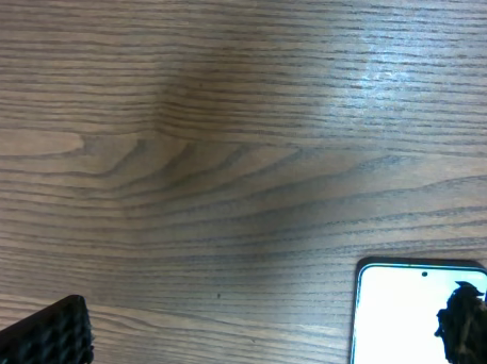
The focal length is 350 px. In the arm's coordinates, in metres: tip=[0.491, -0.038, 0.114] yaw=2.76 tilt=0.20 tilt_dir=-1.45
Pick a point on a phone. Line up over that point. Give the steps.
Phone: at (407, 286)
Spot straight below the gripper: (276, 194)
Gap right in the image ≈ 0.082 m
Gap up in the image ≈ -0.054 m
Image right, in the arm's axes = (cos(yaw), sin(yaw)) = (cos(2.76), sin(2.76)) = (-0.928, 0.372)
Image up, in the arm's axes = (-sin(yaw), cos(yaw)) = (-0.372, -0.928)
Move = gap right · image right + gap up · image up = 0.082 · (-0.928, 0.372) + (-0.054) · (-0.372, -0.928) = (-0.056, 0.081) m
Goal = tip + move = (0.491, -0.038) + (-0.056, 0.081) = (0.435, 0.043) m
Distance to move = √((-0.056)² + 0.081²) = 0.098 m
Lined up already (within 0.02 m)? 0.098 ≥ 0.02, so no
